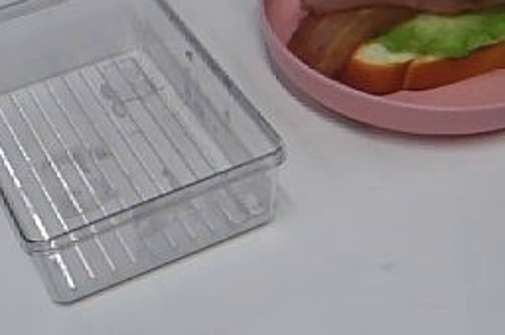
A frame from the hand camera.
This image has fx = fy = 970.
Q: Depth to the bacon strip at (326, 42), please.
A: The camera is 553 mm from the bacon strip at (326, 42).
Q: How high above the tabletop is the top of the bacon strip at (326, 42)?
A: Its top is 35 mm up.
